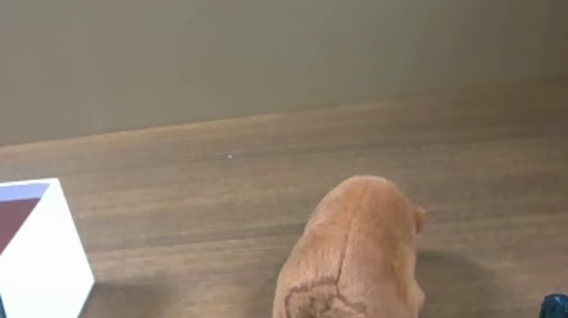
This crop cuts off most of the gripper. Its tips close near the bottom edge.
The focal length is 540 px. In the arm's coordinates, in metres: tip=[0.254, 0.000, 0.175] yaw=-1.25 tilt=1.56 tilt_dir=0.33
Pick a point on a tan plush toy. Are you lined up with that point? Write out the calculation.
Tan plush toy: pixel (348, 298)
Where the gripper would land if lowered straight down: below the image
Error right in the image ≈ 0.018 m
Error up in the image ≈ 0.139 m
Image right, in the arm's axes = (cos(yaw), sin(yaw)) = (cos(-1.25), sin(-1.25)) = (0.315, -0.949)
Image up, in the arm's axes = (-sin(yaw), cos(yaw)) = (0.949, 0.315)
Move = error right × image right + error up × image up = 0.018 × (0.315, -0.949) + 0.139 × (0.949, 0.315) = (0.138, 0.027) m
Target = tip + move = (0.254, 0.000) + (0.138, 0.027) = (0.392, 0.027) m
Distance to move = √(0.138² + 0.027²) = 0.141 m
Lined up (within 0.02 m)? 0.141 ≥ 0.02, so no
